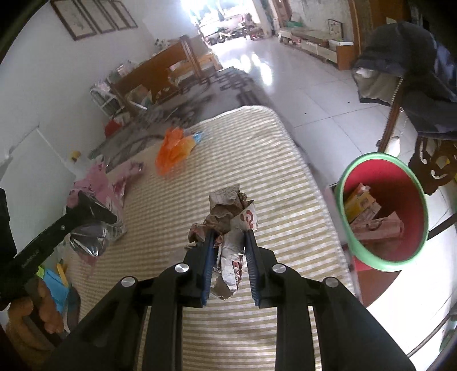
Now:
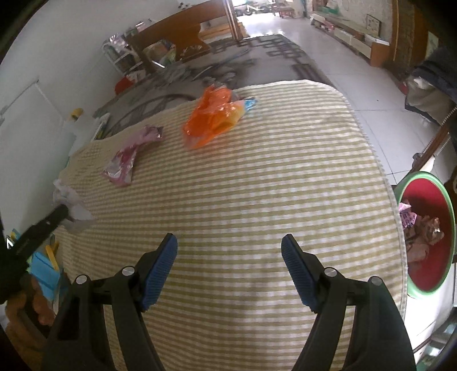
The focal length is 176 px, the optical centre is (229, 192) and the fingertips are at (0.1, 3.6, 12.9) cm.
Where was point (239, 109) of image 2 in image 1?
[190, 142]
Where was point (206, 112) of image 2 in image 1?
[167, 149]
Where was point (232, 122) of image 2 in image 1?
[185, 152]
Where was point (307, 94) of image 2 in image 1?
[243, 118]
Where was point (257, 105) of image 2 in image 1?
[206, 135]
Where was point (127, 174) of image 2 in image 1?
[120, 200]
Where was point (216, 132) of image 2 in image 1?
[175, 161]
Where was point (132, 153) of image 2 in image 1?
[123, 184]
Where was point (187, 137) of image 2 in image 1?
[157, 168]
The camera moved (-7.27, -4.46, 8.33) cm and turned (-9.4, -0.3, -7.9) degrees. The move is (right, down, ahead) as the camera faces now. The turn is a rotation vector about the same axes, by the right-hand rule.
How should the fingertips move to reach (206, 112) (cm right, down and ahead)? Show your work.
In image 1: (167, 149)
Lens distortion: too large to triangulate
Depth ~ 22.2 cm
Right of the camera ~ -3.1 cm
Down from the camera ~ -10.9 cm
Offset = (right, down, depth) - fingertips = (-3.1, -10.9, 22.2) - (0.1, 3.6, 12.9) = (-3.2, -14.5, 9.3) cm
Is that point where the fingertips would close? no
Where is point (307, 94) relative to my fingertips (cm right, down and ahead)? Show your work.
In image 1: (243, 118)
Lens distortion: too large to triangulate
Depth ~ 24.1 cm
Right of the camera ~ 13.3 cm
Down from the camera ~ -16.5 cm
Offset = (right, down, depth) - fingertips = (13.3, -16.5, 24.1) - (0.1, 3.6, 12.9) = (13.2, -20.1, 11.2) cm
Is that point where the fingertips would close? no
